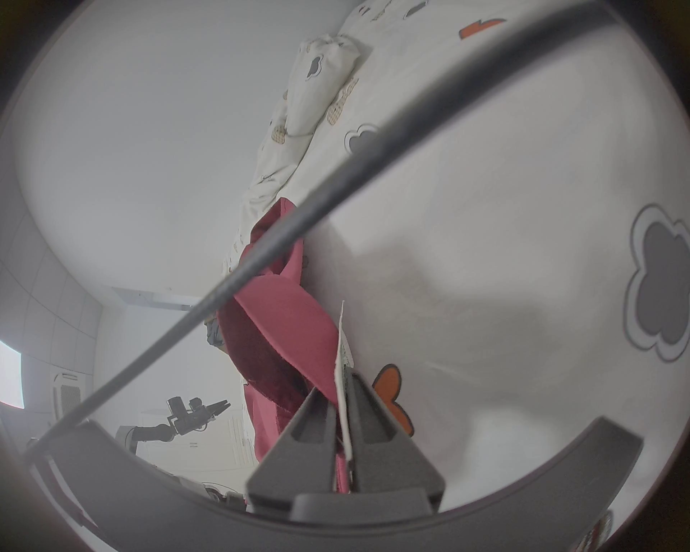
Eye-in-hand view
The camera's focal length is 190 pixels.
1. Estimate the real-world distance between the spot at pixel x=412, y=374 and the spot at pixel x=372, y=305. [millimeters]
50 mm
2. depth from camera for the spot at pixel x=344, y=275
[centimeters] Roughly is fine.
15 cm
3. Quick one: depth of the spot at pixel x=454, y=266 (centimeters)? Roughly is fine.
8 cm
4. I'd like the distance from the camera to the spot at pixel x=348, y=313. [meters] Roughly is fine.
0.14 m
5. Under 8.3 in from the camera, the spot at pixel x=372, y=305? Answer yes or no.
Yes
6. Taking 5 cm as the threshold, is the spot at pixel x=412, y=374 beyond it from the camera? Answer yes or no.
Yes
